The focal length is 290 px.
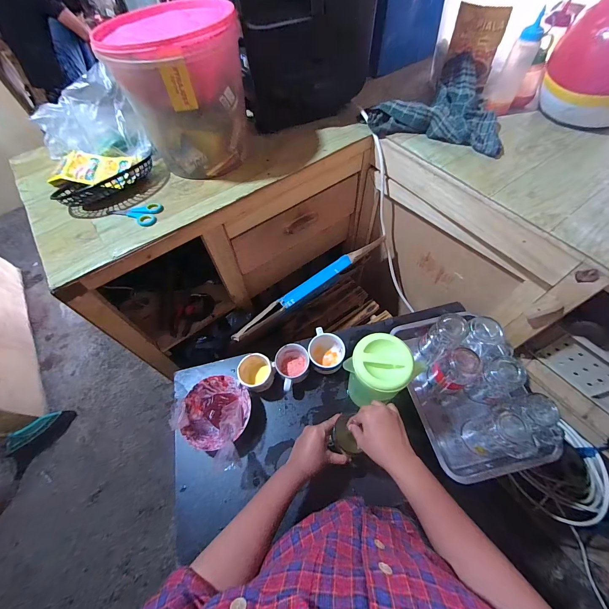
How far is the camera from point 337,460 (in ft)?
1.814

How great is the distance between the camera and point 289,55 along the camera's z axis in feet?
2.089

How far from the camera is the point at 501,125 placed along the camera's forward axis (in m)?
0.725

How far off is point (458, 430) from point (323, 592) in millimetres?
519

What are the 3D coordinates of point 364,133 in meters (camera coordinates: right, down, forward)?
(0.150, -0.426, 0.719)

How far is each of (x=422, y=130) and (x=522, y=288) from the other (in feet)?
1.456

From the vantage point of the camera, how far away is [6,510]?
131.1 centimetres

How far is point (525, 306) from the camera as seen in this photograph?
25.86 inches

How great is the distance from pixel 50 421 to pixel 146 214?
4.783 ft

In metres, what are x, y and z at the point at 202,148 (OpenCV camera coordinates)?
(-0.219, -0.334, 0.616)

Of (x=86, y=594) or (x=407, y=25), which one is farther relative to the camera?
(x=86, y=594)

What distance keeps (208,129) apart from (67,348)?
1.747 meters

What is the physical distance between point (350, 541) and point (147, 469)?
1.392 m

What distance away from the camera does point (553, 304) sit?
0.570 meters

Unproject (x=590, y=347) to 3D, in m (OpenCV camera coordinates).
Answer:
(0.613, 0.092, 0.617)

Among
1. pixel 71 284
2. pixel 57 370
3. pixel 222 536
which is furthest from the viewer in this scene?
pixel 57 370

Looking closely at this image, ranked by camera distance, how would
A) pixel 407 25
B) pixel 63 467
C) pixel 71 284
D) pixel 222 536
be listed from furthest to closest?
1. pixel 63 467
2. pixel 407 25
3. pixel 71 284
4. pixel 222 536

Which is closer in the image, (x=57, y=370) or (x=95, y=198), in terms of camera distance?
(x=95, y=198)

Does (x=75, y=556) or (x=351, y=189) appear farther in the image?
(x=75, y=556)

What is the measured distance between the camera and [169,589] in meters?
0.337

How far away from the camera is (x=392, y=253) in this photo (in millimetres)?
935

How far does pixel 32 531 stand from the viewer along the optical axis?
1275 millimetres

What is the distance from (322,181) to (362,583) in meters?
0.746
